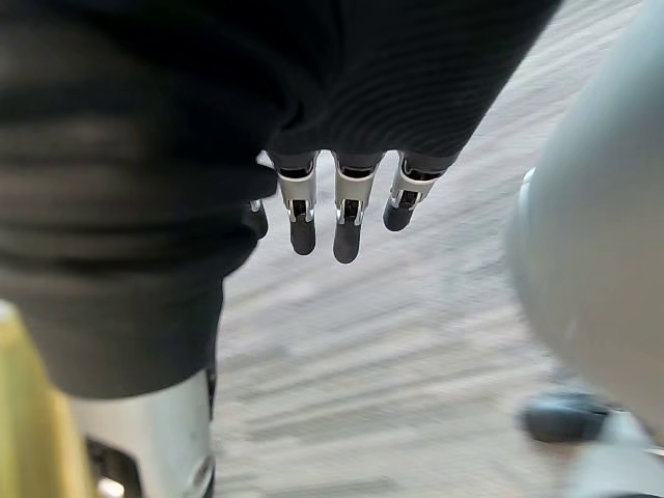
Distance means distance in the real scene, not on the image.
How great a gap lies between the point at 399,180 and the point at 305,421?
65.1cm

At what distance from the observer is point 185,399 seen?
62mm

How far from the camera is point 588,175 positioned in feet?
0.439

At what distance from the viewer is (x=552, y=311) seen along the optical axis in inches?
6.38

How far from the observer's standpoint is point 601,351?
0.144m

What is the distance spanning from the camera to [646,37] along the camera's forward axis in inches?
4.64

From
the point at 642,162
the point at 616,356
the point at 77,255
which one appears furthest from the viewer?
the point at 616,356

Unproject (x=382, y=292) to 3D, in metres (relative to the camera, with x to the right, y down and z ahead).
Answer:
(0.112, 0.059, 0.606)

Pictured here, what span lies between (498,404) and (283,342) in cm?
42.2

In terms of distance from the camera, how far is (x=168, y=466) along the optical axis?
6.2 centimetres

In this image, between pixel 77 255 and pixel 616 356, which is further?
pixel 616 356

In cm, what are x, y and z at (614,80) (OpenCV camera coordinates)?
(12.1, -7.6, 12.8)

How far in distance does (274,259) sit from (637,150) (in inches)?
26.06

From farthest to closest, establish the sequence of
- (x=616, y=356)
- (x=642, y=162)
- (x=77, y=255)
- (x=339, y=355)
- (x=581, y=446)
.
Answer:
(x=339, y=355), (x=581, y=446), (x=616, y=356), (x=642, y=162), (x=77, y=255)

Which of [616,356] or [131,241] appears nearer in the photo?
[131,241]

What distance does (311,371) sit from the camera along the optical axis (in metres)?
0.663

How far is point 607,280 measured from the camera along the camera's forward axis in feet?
0.437

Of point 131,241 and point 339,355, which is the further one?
point 339,355

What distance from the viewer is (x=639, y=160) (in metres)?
0.117

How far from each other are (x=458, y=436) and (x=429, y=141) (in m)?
0.585

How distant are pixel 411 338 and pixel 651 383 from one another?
1.476 feet

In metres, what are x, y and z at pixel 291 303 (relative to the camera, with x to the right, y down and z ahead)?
(-0.074, 0.094, 0.701)

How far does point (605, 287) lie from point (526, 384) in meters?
0.439
